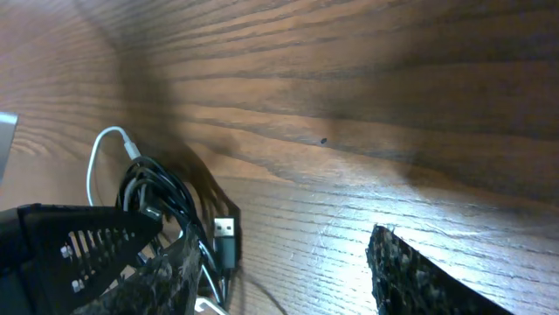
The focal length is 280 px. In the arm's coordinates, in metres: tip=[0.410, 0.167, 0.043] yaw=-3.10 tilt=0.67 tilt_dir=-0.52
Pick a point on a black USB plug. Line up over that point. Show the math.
Black USB plug: at (225, 236)
Spot straight below the gripper: (338, 219)
Offset right in the picture ~ -0.070 m
Offset up in the picture ~ -0.022 m
Picture right, in the arm's axes = (cos(yaw), sin(yaw)) = (cos(-3.10), sin(-3.10)) = (-0.999, -0.042)
Picture up, in the arm's axes = (-sin(yaw), cos(yaw)) = (0.042, -0.999)
Move = offset right * picture right + offset up * picture up = -0.070 * (-0.999, -0.042) + (-0.022) * (0.042, -0.999) = (0.069, 0.025) m
Target = tip + move = (0.410, 0.167) + (0.069, 0.025) = (0.479, 0.192) m
Length of the move = sqrt(0.069**2 + 0.025**2) = 0.073 m
Lined up before moving (within 0.02 m)? 0.073 >= 0.02, so no
